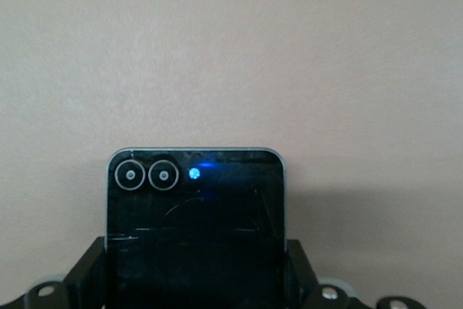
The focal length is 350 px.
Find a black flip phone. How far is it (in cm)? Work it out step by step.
Pixel: (196, 230)
Edge pixels: (106, 244), (284, 244)
Apparent size = 284 − 106 = 178 px
True size ≈ 7.3 cm
Distance = focal length × true size / apparent size = 350 × 7.3 / 178 = 14.4 cm
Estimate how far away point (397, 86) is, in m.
0.186
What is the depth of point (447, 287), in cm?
18.1
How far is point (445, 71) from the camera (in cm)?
18.7
